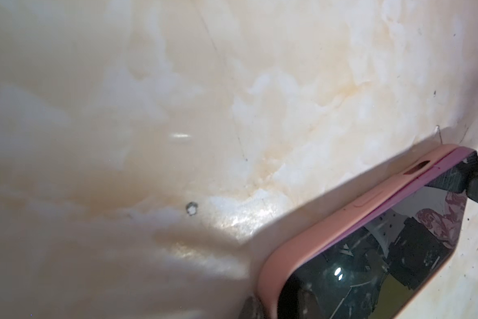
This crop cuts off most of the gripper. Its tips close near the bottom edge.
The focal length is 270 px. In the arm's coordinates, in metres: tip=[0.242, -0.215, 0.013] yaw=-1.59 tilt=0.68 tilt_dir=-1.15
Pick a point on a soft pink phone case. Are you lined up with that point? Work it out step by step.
Soft pink phone case: pixel (328, 231)
Going straight down, the gripper lands at: (275, 314)
Offset right in the picture ≈ 0.024 m
Offset up in the picture ≈ 0.022 m
Picture right, in the arm's axes = (cos(yaw), sin(yaw)) = (cos(-1.59), sin(-1.59)) = (-0.019, -1.000)
Picture up, in the arm's axes = (-sin(yaw), cos(yaw)) = (1.000, -0.019)
Move = offset right × picture right + offset up × picture up = 0.024 × (-0.019, -1.000) + 0.022 × (1.000, -0.019) = (0.022, -0.024) m
New position = tip + move = (0.242, -0.215) + (0.022, -0.024) = (0.264, -0.239) m
Length of the move = √(0.022² + (-0.024)²) = 0.033 m
Lined up (within 0.02 m)? 0.033 ≥ 0.02, so no
